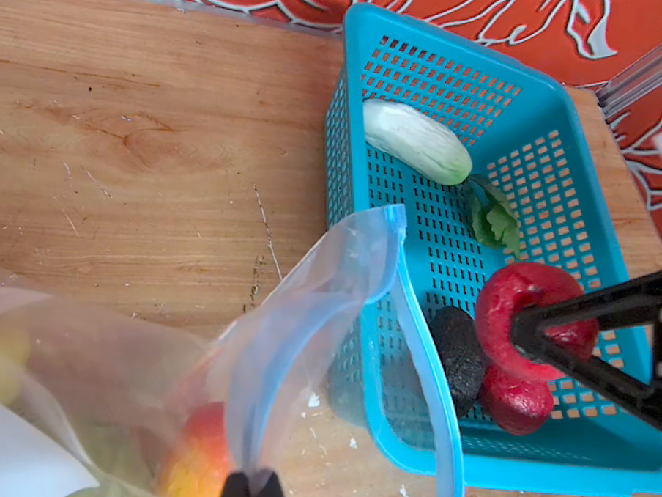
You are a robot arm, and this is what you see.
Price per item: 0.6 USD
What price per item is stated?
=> The stated price per item is 0.6 USD.
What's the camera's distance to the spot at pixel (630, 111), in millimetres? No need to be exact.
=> ~841 mm
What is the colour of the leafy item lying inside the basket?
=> Green
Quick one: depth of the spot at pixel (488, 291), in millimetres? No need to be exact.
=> ~305 mm
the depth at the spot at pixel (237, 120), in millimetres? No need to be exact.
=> ~457 mm
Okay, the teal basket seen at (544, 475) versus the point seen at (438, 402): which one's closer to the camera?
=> The point seen at (438, 402)
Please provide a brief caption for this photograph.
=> Gripper holding red item over basket
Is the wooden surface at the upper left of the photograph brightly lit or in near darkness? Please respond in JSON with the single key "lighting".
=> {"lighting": "brightly lit"}
